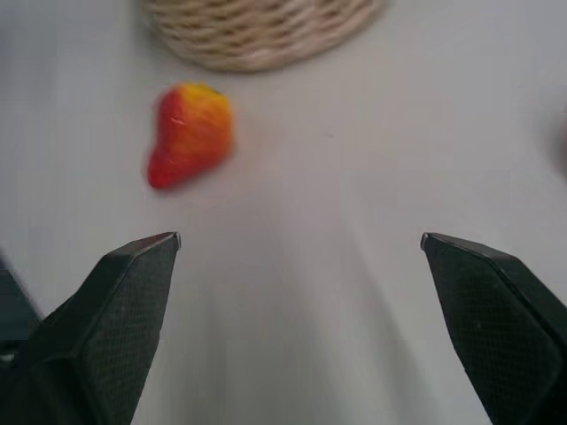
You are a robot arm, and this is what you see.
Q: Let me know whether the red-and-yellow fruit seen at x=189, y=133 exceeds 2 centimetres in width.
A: yes
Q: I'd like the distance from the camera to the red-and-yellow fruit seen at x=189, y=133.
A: It's about 19.6 centimetres away.
